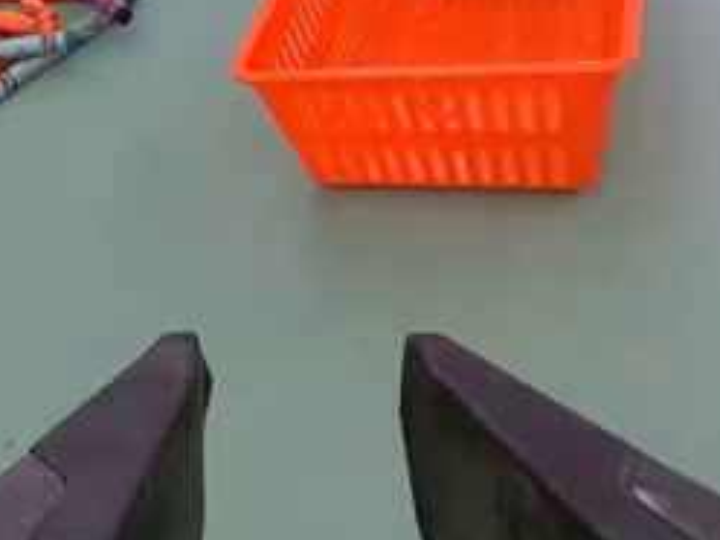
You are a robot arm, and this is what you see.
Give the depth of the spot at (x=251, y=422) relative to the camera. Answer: Around 26.5 centimeters.
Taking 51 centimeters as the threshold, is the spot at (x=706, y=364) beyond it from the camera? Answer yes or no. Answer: No.
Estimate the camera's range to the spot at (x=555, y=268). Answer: Around 28.2 centimeters.
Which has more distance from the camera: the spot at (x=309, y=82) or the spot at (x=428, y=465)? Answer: The spot at (x=309, y=82).
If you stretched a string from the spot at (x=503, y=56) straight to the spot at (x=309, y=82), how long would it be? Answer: Around 10.4 centimeters.
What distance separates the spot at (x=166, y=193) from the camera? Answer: Around 34.2 centimeters.
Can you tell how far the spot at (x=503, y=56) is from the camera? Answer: Around 35.4 centimeters.
